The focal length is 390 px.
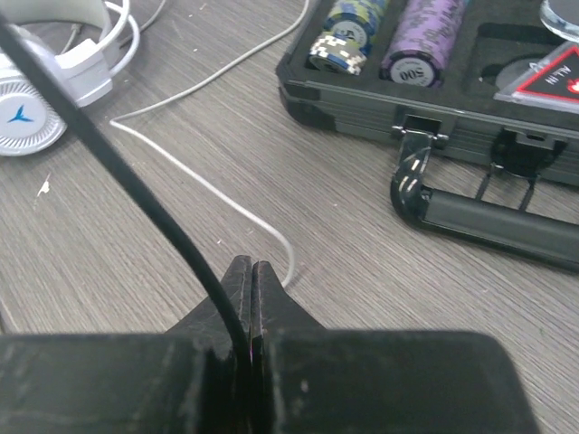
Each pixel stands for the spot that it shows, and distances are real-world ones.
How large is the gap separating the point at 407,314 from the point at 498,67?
0.176 metres

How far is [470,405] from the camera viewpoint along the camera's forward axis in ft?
0.103

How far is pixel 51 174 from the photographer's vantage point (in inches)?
12.57

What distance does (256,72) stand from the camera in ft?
1.147

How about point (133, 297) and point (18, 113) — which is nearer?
point (133, 297)

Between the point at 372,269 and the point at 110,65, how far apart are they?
11.45 inches

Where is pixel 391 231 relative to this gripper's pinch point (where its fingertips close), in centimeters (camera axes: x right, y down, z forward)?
(8.2, -1.1, 11.7)

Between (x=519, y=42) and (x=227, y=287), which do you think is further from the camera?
(x=519, y=42)

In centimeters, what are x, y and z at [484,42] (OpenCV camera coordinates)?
(13.2, -11.9, 27.7)

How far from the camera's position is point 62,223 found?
0.294m

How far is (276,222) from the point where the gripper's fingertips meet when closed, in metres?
0.129

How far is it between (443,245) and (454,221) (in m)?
0.021

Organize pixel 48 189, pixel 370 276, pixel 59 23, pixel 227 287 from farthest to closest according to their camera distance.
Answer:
pixel 59 23 > pixel 48 189 > pixel 370 276 > pixel 227 287

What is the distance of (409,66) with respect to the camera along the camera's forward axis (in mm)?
258

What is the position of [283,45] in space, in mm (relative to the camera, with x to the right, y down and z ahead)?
(-6, -158, 362)

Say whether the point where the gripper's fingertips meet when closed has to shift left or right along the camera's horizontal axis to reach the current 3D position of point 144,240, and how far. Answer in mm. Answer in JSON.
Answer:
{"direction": "left", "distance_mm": 92}

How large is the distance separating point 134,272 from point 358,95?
0.194 metres

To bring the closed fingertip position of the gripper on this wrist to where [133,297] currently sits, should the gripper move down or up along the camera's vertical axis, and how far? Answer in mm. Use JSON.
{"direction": "down", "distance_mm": 36}

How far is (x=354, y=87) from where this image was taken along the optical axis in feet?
0.851

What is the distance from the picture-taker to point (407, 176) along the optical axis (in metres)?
0.248

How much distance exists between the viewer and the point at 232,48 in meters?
0.369

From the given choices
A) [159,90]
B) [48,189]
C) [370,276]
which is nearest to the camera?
[370,276]

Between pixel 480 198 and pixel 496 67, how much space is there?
0.094 metres

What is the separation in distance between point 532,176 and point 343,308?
0.132 meters

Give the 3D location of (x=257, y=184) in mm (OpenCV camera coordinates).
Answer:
(-24, -24, 293)

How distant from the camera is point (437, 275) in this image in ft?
0.815

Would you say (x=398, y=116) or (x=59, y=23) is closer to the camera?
(x=398, y=116)
